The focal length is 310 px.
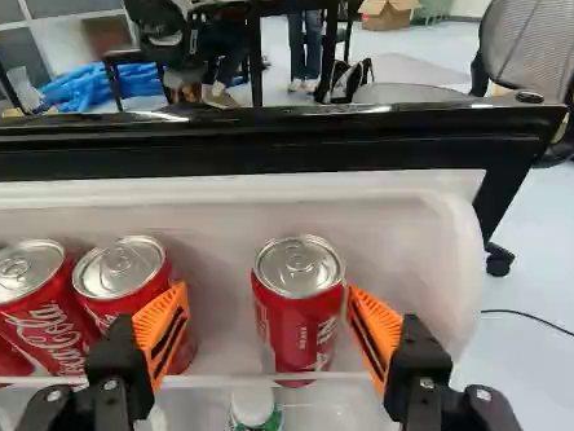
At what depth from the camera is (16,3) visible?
2451 mm

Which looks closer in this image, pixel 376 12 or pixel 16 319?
pixel 16 319

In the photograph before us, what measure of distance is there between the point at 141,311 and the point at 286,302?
77 millimetres

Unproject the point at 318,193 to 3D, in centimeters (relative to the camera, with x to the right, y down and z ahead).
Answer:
(1.8, -1.2, 18.1)

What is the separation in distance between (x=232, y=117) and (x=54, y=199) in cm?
11.8

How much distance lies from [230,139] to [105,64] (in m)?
2.994

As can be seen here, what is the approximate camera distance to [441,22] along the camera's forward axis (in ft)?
21.298

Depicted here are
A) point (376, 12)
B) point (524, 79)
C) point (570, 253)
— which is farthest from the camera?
point (376, 12)

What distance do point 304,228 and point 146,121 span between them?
112 millimetres

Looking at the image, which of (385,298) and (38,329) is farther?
(385,298)

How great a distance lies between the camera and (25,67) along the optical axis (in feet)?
8.577

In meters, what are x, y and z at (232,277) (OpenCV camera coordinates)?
(-0.040, 0.045, 0.218)

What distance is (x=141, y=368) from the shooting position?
120mm

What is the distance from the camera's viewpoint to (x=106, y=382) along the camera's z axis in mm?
106

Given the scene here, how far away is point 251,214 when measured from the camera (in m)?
0.193

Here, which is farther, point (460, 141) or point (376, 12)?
point (376, 12)

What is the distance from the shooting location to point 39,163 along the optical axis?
171mm

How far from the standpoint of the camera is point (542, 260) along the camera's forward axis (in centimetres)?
123.2

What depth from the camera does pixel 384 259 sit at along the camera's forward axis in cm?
21.4

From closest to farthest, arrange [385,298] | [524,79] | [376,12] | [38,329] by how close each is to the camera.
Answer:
[38,329] → [385,298] → [524,79] → [376,12]

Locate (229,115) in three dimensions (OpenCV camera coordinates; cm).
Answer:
(-3.2, -5.5, 17.5)

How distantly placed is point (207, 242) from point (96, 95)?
3262mm

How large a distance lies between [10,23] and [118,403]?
362.7 cm
